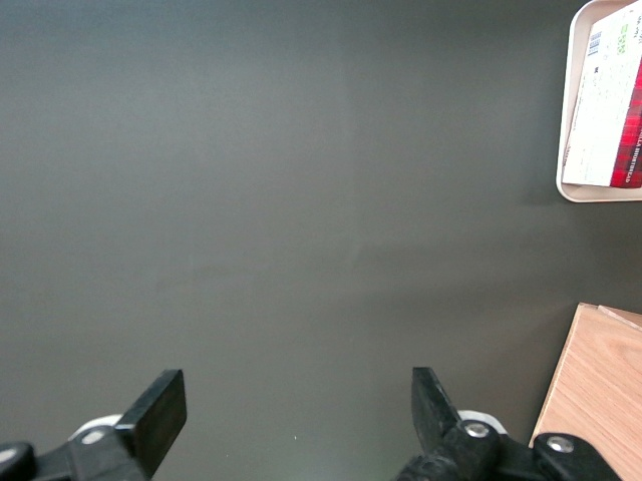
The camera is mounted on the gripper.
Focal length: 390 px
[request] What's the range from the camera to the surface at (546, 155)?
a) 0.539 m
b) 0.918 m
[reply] a
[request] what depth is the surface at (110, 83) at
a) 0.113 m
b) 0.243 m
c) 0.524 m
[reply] c
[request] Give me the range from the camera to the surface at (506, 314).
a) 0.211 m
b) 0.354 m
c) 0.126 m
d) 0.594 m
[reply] d
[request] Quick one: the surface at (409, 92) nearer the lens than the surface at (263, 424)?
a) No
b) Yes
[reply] b
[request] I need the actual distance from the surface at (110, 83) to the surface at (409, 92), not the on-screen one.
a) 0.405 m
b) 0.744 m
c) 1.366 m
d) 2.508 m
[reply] a
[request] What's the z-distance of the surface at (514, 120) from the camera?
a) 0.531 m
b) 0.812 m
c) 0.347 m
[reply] a
